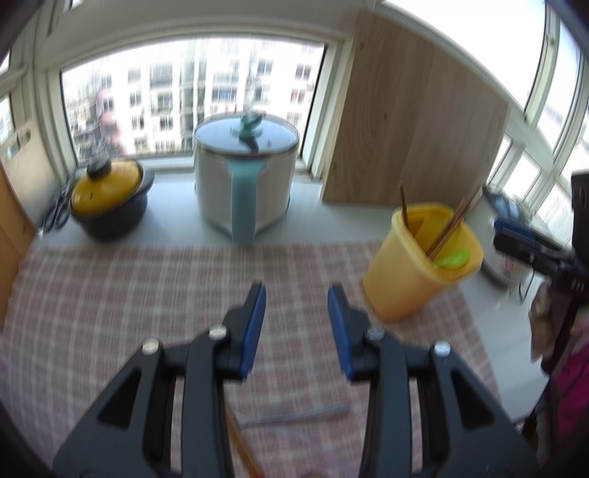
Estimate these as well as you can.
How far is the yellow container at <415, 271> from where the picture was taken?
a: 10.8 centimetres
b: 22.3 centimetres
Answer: b
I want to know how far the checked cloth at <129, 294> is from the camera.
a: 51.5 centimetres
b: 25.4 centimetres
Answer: b
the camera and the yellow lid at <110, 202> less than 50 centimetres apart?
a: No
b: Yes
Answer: b
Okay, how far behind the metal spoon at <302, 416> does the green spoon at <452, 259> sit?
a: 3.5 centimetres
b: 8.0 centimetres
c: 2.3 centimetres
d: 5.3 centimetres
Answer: b
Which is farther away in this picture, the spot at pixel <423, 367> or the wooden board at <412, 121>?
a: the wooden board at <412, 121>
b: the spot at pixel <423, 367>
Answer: a
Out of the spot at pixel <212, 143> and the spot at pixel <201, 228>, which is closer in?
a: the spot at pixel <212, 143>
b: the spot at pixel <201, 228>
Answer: a
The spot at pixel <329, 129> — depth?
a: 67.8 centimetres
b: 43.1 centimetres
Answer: b
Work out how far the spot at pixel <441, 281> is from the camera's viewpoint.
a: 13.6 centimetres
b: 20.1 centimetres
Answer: b
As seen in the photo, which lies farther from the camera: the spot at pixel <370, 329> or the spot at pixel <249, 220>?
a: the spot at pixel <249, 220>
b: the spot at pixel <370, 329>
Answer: a
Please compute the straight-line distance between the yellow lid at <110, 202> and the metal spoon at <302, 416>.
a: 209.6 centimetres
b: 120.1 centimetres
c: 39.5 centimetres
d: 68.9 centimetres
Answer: c
